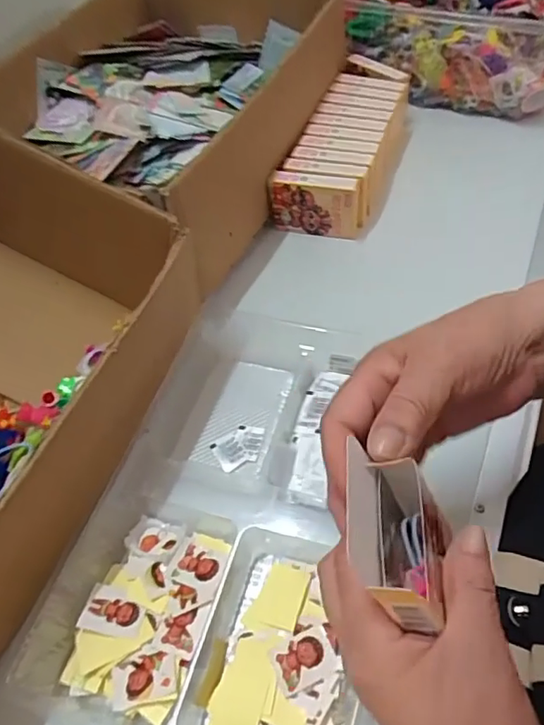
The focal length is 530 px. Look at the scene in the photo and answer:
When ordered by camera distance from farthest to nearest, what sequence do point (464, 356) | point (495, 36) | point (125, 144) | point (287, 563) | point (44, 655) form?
point (495, 36), point (125, 144), point (287, 563), point (44, 655), point (464, 356)

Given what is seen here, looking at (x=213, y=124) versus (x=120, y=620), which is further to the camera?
(x=213, y=124)

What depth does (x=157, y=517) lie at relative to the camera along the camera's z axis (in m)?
0.417

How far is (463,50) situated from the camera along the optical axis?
0.678m

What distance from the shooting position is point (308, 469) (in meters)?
0.424

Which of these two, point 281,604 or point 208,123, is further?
point 208,123

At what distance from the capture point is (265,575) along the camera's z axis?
1.276 feet

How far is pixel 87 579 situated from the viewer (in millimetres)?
375

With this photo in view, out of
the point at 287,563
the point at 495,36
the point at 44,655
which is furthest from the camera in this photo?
the point at 495,36

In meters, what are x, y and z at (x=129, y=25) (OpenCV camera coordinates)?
(-0.185, -0.441, 0.714)

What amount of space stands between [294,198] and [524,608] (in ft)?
1.417

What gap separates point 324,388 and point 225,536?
0.149 metres

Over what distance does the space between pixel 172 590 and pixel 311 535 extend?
0.336 ft

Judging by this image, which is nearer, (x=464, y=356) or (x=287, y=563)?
(x=464, y=356)

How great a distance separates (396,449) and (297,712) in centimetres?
19.8

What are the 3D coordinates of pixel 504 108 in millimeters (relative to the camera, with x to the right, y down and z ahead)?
(311, -338, 696)

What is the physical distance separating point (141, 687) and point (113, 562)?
3.56 inches

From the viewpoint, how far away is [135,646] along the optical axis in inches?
13.93

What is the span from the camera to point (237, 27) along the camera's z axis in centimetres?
74.3

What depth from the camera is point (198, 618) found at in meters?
0.356

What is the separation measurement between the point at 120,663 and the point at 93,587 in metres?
0.055

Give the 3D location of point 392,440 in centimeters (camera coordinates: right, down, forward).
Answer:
(5.6, 3.6, 24.2)

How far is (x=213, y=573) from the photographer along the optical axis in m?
0.379
